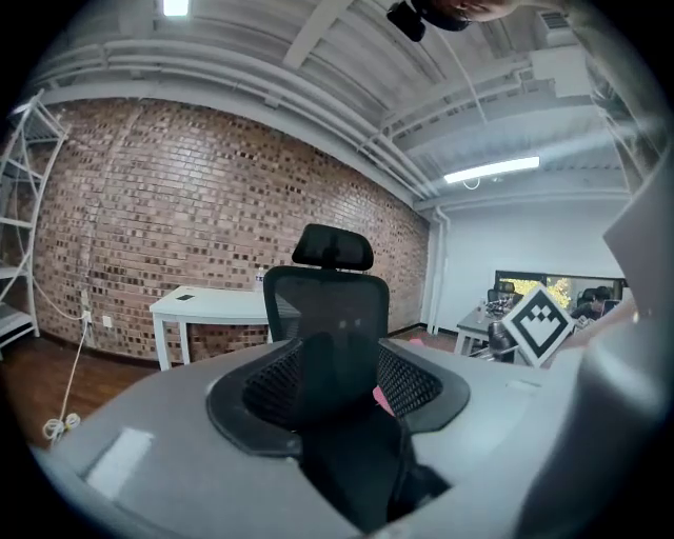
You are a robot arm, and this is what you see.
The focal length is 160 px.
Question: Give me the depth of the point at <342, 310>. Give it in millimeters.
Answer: 555 mm

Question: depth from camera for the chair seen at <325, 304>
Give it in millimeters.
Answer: 536 mm

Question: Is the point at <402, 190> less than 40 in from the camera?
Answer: nope

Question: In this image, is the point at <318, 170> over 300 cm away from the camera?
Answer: nope

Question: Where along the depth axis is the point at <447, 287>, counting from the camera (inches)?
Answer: 103.8 in

